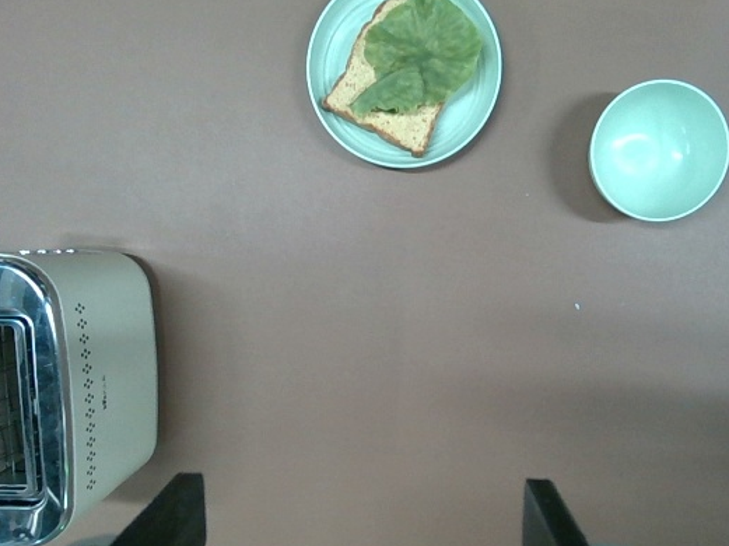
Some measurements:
Q: distance between the spot at column 498, row 167 and the spot at column 505, row 223? Measure in centimeters.
=> 6.0cm
What's the depth of the spot at column 217, row 529 in this frame? Measure in centimeters.
=> 63.1cm
What distance separates the spot at column 276, row 504 from the camera? Measure in centimeters.
=> 62.2cm
Estimate the camera's range to the spot at column 498, row 167. Measure in centimeters.
=> 57.9cm
